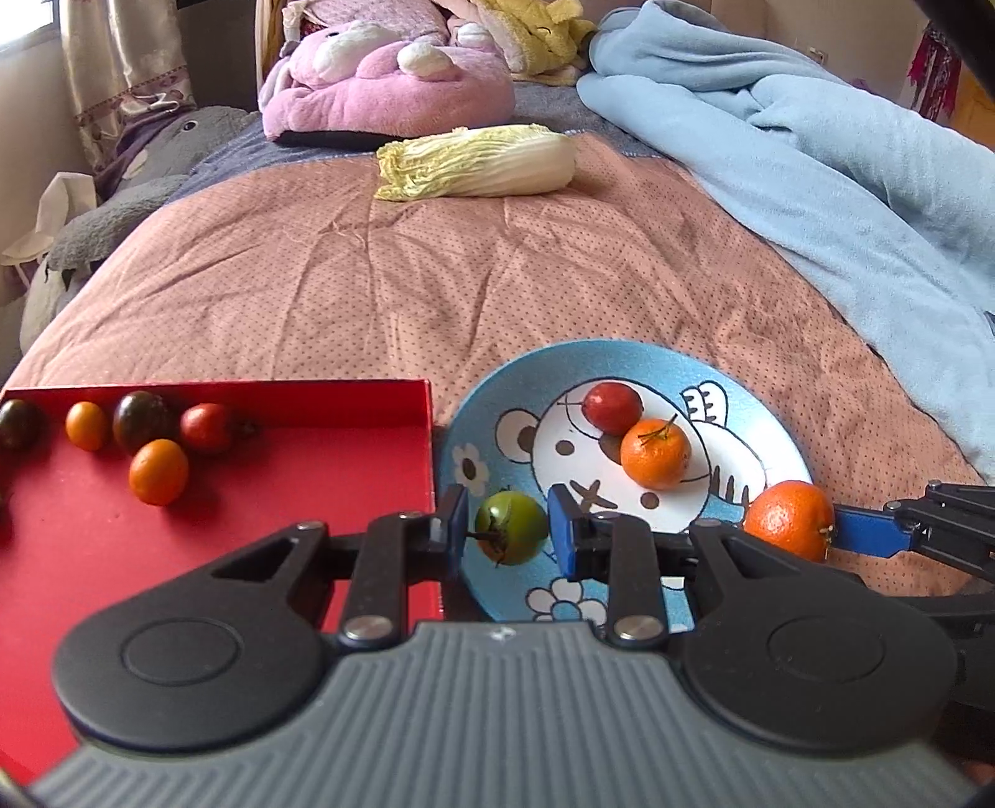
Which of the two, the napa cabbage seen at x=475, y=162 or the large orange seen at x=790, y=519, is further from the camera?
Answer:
napa cabbage
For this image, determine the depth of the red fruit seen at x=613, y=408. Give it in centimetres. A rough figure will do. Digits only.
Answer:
25
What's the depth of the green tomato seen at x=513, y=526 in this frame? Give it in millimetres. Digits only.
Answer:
139
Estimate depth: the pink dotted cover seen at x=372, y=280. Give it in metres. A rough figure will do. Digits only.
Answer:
0.34
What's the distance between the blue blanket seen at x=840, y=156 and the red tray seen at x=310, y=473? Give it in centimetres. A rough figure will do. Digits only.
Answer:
62
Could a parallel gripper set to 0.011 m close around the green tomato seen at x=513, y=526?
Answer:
no
